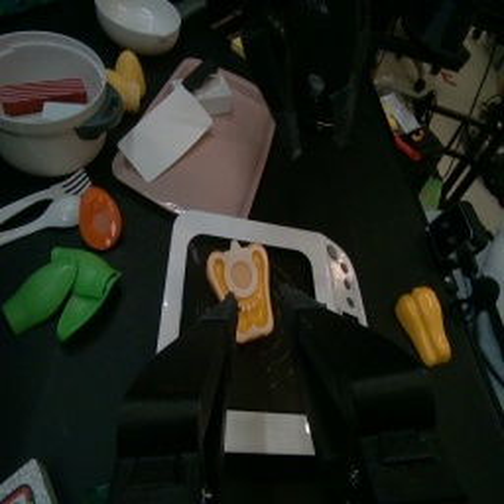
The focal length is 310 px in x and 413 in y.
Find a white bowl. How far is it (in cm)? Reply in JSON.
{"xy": [138, 20], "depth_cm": 43.0}
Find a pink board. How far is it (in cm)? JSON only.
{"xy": [197, 168], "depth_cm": 33.8}
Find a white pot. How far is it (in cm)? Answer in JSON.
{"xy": [44, 123], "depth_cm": 24.9}
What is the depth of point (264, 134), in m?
0.394
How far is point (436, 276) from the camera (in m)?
0.353
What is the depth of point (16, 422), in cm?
20.0
